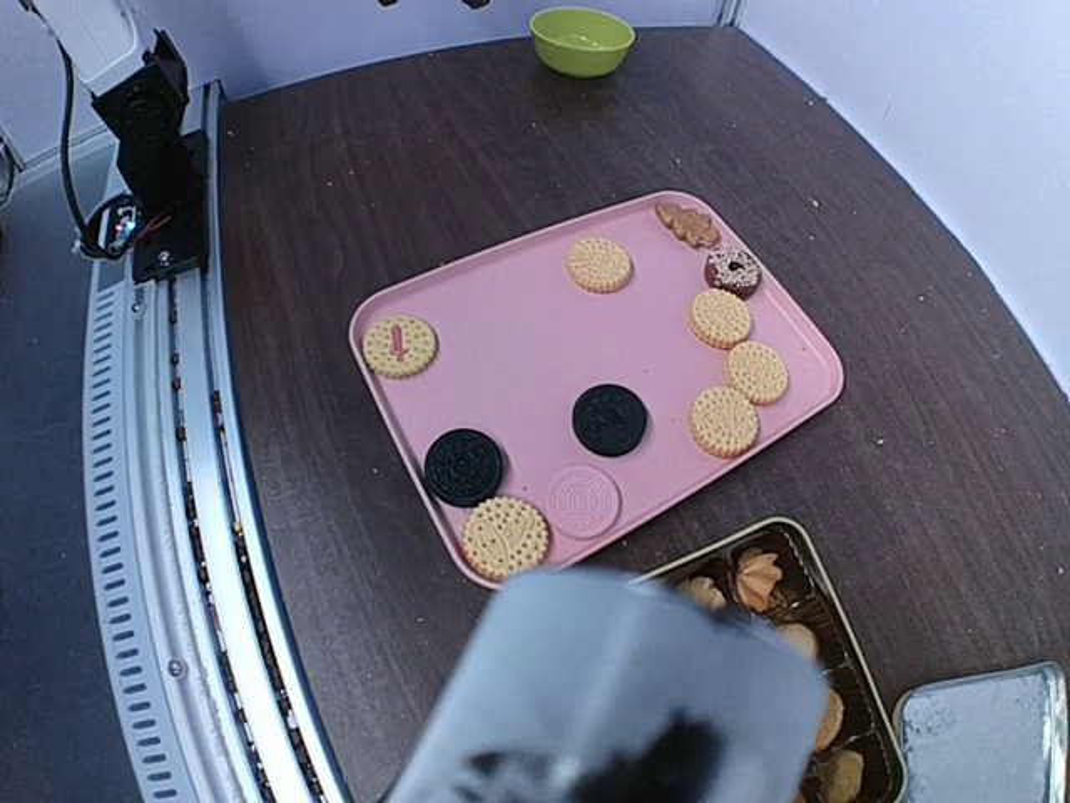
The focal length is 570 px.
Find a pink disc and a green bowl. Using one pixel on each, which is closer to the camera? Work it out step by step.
Pink disc: pixel (585, 497), depth ≈ 32.7 cm
Green bowl: pixel (580, 57), depth ≈ 50.5 cm
Comparison: 32.7 < 50.5
Answer: pink disc
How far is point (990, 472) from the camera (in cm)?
36.6
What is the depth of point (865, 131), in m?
0.586
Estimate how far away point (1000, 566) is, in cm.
32.8
